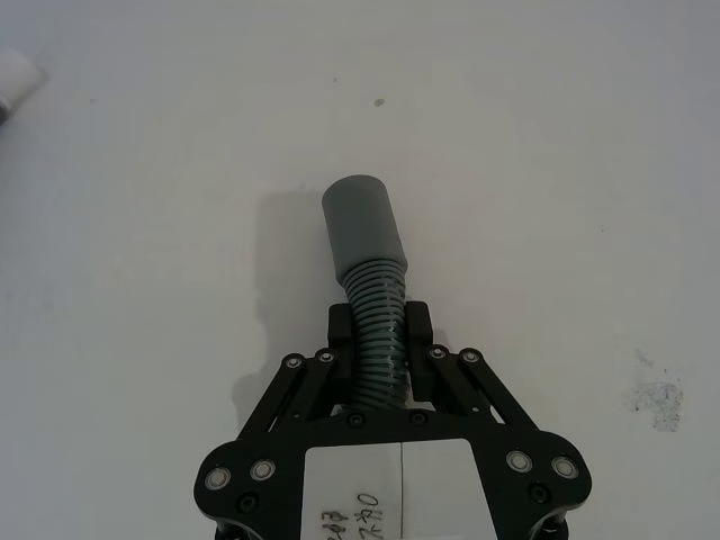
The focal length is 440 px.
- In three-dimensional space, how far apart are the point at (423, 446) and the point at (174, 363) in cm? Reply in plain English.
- Straight line: 10.8 centimeters.
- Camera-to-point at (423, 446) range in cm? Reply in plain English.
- 11.3 centimeters.
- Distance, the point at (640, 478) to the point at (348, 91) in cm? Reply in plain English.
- approx 20.6 centimeters
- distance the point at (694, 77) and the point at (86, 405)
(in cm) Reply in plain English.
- Close to 31.3 centimeters.
